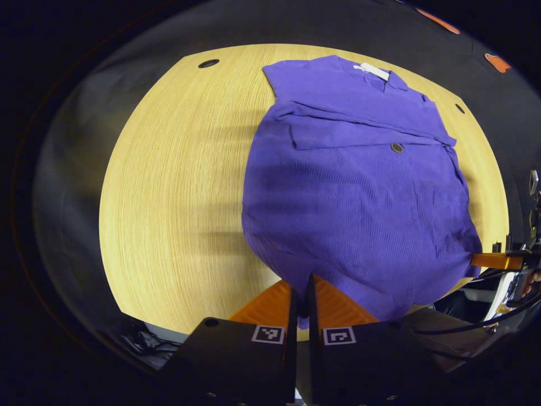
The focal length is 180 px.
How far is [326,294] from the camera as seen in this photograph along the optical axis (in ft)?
0.341

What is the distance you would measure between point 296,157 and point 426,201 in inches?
9.47

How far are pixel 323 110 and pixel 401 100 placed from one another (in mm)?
250

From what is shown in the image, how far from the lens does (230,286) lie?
0.225m

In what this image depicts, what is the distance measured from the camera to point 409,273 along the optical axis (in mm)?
194

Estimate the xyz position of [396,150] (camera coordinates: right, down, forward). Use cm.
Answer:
(21.5, -10.9, 24.6)

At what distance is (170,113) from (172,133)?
0.080m

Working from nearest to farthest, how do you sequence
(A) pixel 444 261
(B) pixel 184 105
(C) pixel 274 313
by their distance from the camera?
(C) pixel 274 313 < (A) pixel 444 261 < (B) pixel 184 105

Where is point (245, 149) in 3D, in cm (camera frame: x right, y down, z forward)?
(-4.1, -9.3, 26.8)

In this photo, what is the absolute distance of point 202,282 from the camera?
226mm

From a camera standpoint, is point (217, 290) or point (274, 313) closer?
point (274, 313)

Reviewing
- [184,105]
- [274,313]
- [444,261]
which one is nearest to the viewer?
[274,313]

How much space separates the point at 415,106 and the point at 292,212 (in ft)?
1.448

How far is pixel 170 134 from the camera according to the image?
28.3 centimetres

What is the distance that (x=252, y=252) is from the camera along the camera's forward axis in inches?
9.20

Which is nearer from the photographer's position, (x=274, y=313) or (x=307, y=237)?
(x=274, y=313)

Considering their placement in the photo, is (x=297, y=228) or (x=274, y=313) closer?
(x=274, y=313)

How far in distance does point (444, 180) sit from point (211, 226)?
0.439 meters

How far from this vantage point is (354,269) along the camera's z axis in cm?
20.5

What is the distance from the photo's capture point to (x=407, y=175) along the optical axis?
0.236m

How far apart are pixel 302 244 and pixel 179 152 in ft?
0.848

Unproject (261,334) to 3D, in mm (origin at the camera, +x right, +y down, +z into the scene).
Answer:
(-8, 68, 62)

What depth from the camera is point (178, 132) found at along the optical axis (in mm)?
283
